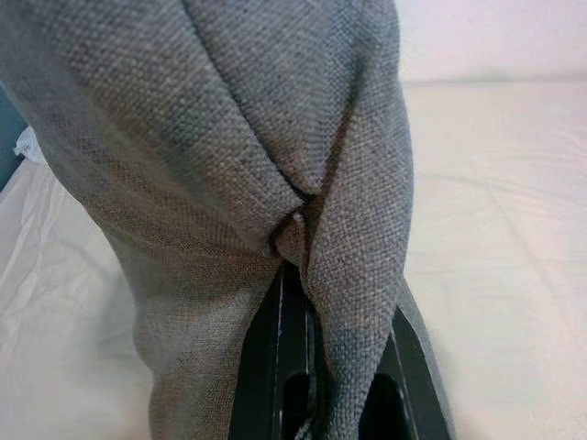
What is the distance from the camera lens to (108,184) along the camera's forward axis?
0.097 m

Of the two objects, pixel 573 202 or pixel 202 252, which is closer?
pixel 202 252

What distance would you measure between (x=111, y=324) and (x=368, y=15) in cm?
57.3

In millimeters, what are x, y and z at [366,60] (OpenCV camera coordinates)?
(12, -27, 63)

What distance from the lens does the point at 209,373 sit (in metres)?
0.106

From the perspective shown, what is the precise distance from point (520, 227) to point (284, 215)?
61.3 centimetres

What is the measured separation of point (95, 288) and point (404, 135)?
612 mm

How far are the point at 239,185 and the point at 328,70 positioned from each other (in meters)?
0.024

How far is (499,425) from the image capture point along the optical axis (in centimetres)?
39.7

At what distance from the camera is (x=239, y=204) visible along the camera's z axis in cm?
6.8

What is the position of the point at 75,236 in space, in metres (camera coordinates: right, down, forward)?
(-0.383, 0.031, 0.645)

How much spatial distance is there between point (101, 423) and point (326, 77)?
52.9cm

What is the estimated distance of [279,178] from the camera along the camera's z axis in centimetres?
6.6

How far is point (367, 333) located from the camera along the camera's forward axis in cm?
6.4

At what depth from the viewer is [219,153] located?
0.200ft

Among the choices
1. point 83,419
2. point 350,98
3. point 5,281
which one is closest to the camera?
point 350,98

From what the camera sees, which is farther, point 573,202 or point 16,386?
point 573,202

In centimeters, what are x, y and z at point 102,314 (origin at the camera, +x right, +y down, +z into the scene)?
(-28.2, 14.0, 54.0)

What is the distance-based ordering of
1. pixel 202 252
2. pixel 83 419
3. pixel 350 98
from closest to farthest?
pixel 350 98 < pixel 202 252 < pixel 83 419

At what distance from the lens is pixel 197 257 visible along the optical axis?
0.111 metres

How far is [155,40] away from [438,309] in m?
0.497

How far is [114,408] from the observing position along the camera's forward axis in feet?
1.498

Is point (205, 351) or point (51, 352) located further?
point (51, 352)
